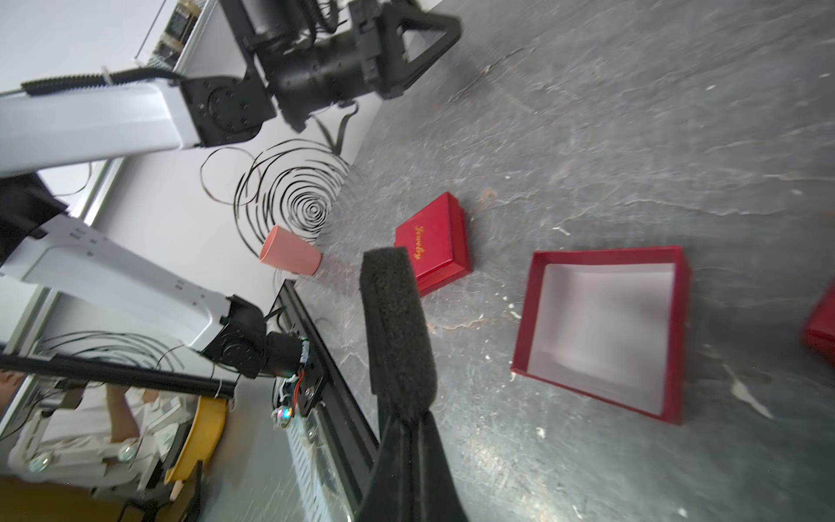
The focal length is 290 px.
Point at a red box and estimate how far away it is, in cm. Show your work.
Pixel: (433, 234)
Endpoints: (420, 211), (454, 280)
Size in the image = sqrt((454 - 420)^2 + (280 - 211)^2) = 77 px
Physical size ≈ 8.6 cm
Distance from the camera = focal length * physical size / size in the image = 290 * 8.6 / 77 = 32.4 cm
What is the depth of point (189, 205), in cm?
63.0
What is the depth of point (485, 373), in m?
0.241
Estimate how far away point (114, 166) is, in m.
0.545
